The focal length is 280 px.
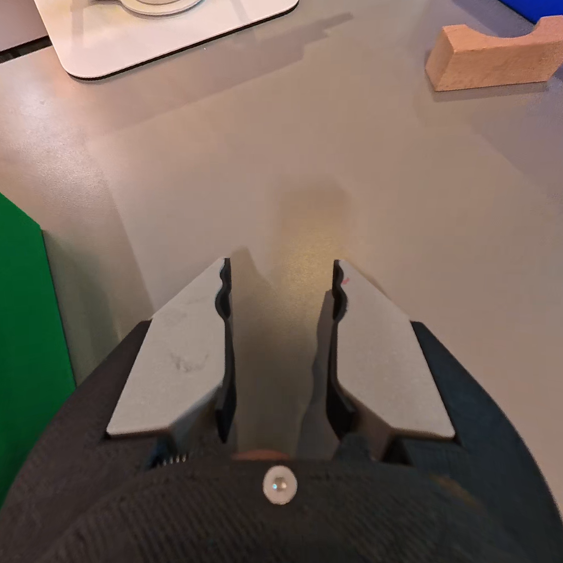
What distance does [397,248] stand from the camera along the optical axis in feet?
0.582

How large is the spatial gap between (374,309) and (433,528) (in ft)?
0.201

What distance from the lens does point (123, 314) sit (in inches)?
6.54

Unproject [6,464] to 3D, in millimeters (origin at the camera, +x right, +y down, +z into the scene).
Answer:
(-89, 59, 92)

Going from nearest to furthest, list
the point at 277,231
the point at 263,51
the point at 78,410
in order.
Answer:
the point at 78,410, the point at 277,231, the point at 263,51

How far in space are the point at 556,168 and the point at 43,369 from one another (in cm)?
32.8

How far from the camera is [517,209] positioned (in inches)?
7.31

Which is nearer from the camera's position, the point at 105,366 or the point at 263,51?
the point at 105,366

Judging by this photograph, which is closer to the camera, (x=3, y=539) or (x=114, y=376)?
(x=3, y=539)

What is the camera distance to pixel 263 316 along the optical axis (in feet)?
0.537

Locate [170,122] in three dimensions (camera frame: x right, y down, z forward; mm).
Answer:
(-86, -122, 222)

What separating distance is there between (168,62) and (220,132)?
3.79 inches

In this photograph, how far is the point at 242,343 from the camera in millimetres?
158

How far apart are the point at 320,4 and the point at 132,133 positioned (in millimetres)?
219

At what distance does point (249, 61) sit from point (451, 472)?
0.989 feet

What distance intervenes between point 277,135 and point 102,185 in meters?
0.130

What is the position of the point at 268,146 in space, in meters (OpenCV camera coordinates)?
(-0.009, -0.099, 0.211)

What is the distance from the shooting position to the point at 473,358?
0.152 meters

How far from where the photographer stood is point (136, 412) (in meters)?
0.065

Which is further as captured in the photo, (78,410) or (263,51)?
(263,51)

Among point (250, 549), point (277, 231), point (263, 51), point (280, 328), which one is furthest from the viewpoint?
point (263, 51)

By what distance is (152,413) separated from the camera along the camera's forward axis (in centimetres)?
6.5

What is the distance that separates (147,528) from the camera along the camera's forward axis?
4.4 centimetres
